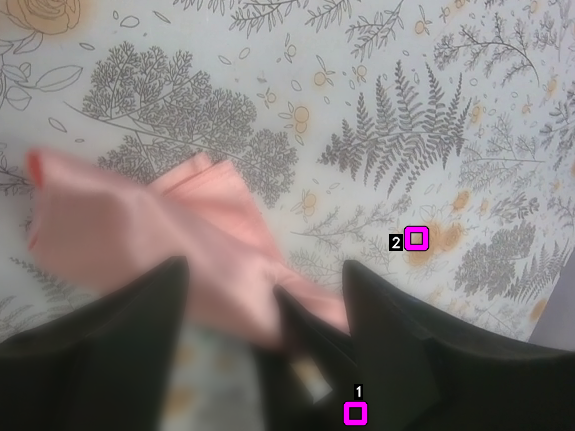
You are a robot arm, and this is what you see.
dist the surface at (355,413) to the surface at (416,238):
20.5 centimeters
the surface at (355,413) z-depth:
18.7 centimeters
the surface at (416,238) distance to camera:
35.9 centimeters
